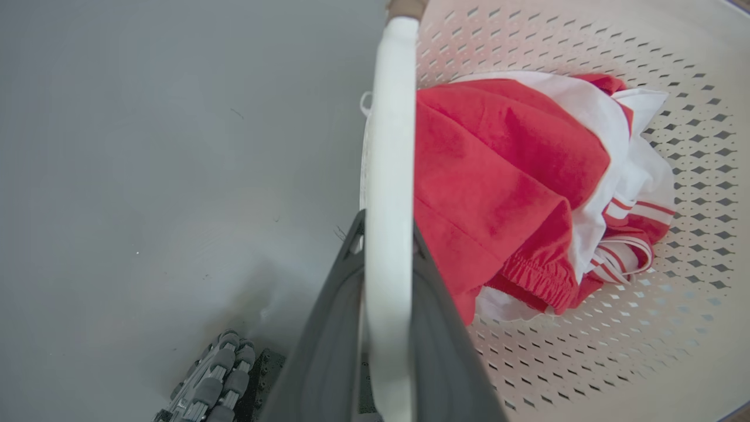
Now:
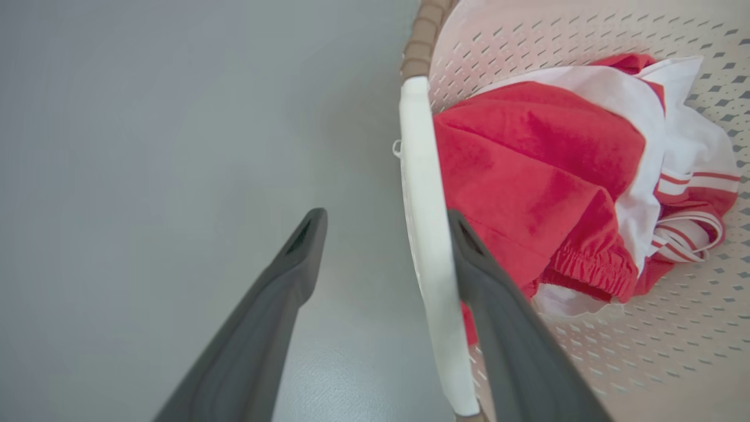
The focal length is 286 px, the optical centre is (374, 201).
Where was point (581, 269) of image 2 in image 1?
[528, 278]
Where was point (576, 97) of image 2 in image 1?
[553, 104]
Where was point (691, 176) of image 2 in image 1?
[635, 203]
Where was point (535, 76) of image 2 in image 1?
[516, 76]
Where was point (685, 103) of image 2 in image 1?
[641, 135]
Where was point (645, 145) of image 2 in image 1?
[609, 164]
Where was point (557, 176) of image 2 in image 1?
[523, 180]
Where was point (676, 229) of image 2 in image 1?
[612, 251]
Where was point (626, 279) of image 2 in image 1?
[567, 293]
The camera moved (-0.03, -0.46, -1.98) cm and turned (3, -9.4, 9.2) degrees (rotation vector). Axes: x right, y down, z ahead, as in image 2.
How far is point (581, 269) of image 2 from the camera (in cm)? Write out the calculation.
Match in image 1: (528, 278)
Lens distortion: small
With the camera's turn undone = (528, 278) rotated by (-3, 9.4, -9.2) degrees = (611, 271)
Parallax in x = 611 − 581 = 30 px
Pixels from centre = 611 − 374 = 237 px
Depth = (focal length × move right − pixels from centre × move ahead) ÷ parallax = (286 × (-0.03) − 237 × (-1.98)) ÷ 30 = (-8.58 − (-469.26)) ÷ 30 = 460.68 ÷ 30 = 15.4 cm
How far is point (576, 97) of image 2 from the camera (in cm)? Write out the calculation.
Match in image 1: (553, 104)
Lens distortion: small
With the camera's turn undone = (553, 104) rotated by (-3, 9.4, -9.2) degrees = (602, 76)
Parallax in x = 602 − 576 = 26 px
Pixels from centre = 602 − 374 = 228 px
Depth = (focal length × move right − pixels from centre × move ahead) ÷ parallax = (286 × (-0.03) − 228 × (-1.98)) ÷ 26 = (-8.58 − (-451.44)) ÷ 26 = 442.86 ÷ 26 = 17.0 cm
